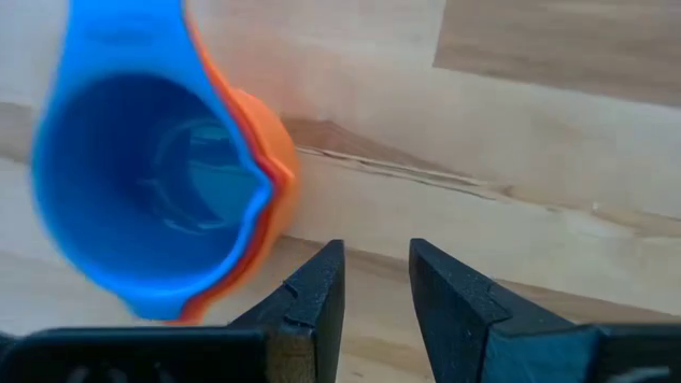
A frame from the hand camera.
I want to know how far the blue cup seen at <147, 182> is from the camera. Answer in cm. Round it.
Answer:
16 cm.
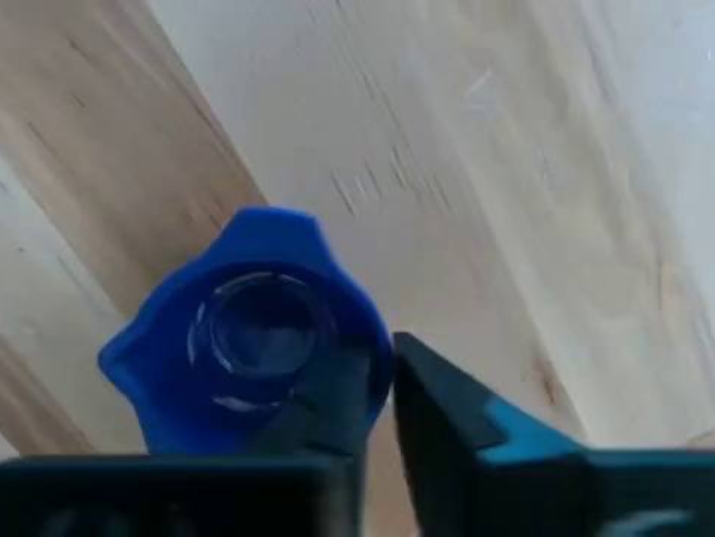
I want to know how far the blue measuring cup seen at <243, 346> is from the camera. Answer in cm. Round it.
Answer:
12 cm.
